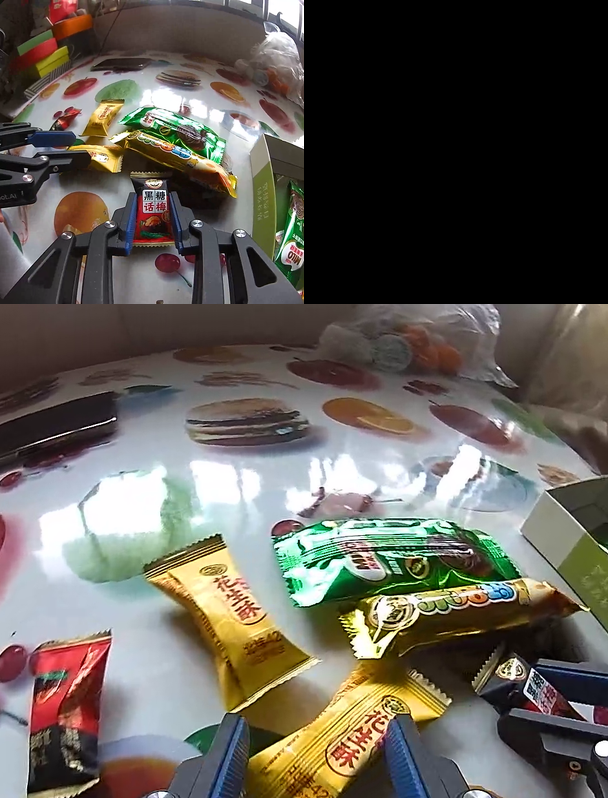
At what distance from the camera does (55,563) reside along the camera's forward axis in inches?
6.79

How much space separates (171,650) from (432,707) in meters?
0.10

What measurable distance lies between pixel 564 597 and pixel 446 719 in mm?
92

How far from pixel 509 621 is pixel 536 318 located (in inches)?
28.46

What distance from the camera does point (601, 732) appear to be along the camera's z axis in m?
0.10

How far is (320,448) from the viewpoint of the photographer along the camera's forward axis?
0.27 m

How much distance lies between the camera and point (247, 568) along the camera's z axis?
18.3 centimetres

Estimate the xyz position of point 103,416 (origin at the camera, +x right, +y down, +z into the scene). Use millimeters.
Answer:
(-150, -108, 264)

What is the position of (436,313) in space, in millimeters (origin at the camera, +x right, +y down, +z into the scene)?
(144, -280, 379)

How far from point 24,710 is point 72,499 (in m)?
0.13

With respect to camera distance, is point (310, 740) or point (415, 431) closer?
point (310, 740)

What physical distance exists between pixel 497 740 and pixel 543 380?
73.1 centimetres

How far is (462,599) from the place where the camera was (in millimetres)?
156

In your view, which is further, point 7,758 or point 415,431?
point 415,431

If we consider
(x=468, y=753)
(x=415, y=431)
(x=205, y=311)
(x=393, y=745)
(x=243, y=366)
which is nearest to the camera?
(x=393, y=745)

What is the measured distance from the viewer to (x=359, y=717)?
121mm

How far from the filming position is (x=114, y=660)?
141mm

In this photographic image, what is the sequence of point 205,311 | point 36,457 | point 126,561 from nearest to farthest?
1. point 126,561
2. point 36,457
3. point 205,311

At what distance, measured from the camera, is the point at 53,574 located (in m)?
0.17

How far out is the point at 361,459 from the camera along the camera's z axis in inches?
10.51

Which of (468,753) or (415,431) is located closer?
(468,753)

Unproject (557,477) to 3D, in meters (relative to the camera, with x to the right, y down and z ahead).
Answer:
(0.233, -0.079, 0.316)

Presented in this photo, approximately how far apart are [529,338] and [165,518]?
2.444 feet
